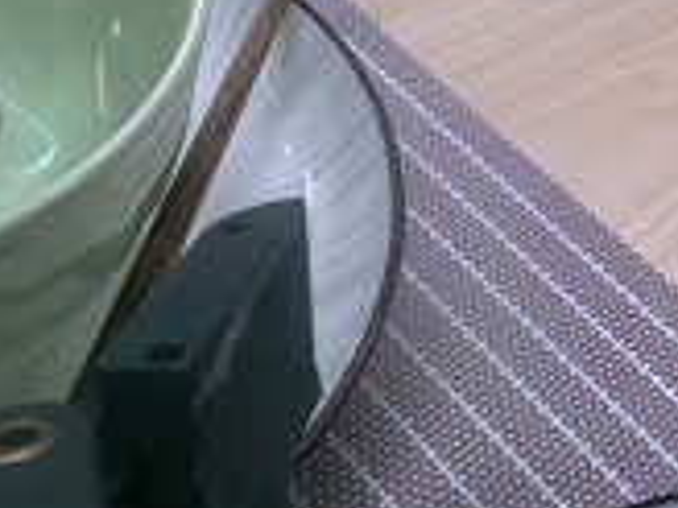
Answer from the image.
Operator: Say how much deeper the point at column 510, row 204 sits than the thin brown wooden chopstick at pixel column 250, row 55. Tell me briefly.
Robot: My estimate is 3.2 cm.
Operator: I need to know which of the point at column 576, row 109 and the point at column 671, row 468 is farther from the camera. Tell me briefly.
Robot: Probably the point at column 576, row 109.
Operator: How much is the distance from the point at column 576, row 109 to the point at column 593, row 254? Tell me briefly.
Robot: Straight line: 5.1 cm.
Operator: From where this photo was taken, how far away is the point at column 593, row 254? Tell me briefly.
Robot: About 21.3 cm.
Operator: How far back from the lens is the point at column 675, row 43? Tell me briefly.
Robot: I'd estimate 26.7 cm.
Operator: Give the depth of the point at column 394, row 394 relative to the camera. Tell me briefly.
Robot: Looks like 18.6 cm.
